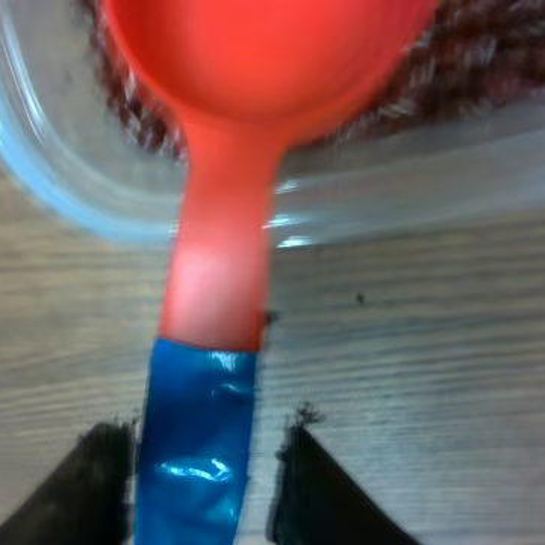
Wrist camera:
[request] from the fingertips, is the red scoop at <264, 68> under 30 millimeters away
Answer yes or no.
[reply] no
